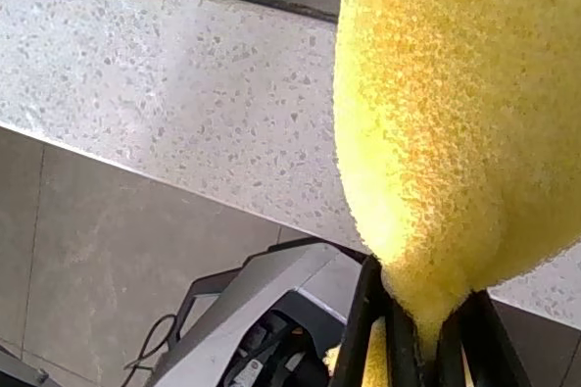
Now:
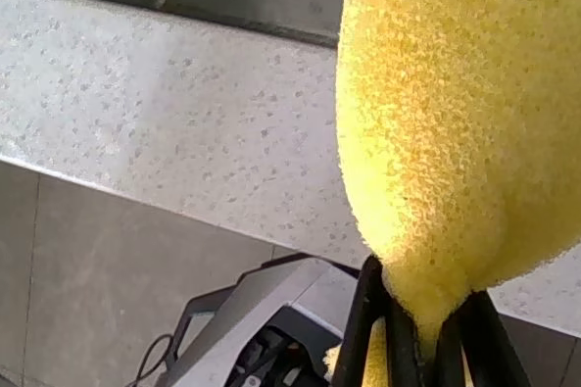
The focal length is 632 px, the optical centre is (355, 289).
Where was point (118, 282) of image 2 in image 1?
[121, 259]
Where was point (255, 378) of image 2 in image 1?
[257, 362]
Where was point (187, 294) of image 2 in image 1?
[191, 274]
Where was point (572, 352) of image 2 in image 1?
[577, 348]
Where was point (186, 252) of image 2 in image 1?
[191, 231]
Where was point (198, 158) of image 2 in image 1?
[224, 139]
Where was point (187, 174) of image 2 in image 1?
[212, 156]
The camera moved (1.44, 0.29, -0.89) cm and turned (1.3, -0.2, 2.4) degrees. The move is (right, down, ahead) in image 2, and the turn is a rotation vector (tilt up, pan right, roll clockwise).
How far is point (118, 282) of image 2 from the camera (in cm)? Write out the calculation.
Match in image 1: (121, 259)
Lens distortion: small
With the camera's turn undone = (121, 259) rotated by (-1.3, 0.2, -2.4) degrees = (123, 283)
Shift in x = 123 − 118 = 5 px, too small to triangulate
Estimated depth ≈ 149.7 cm
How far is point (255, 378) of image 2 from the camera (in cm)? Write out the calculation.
Match in image 1: (257, 362)
Lens distortion: small
With the camera's turn undone = (257, 362) rotated by (-1.3, 0.2, -2.4) degrees = (262, 381)
Shift in x = 262 − 255 = 7 px, too small to triangulate
Estimated depth ≈ 114.1 cm
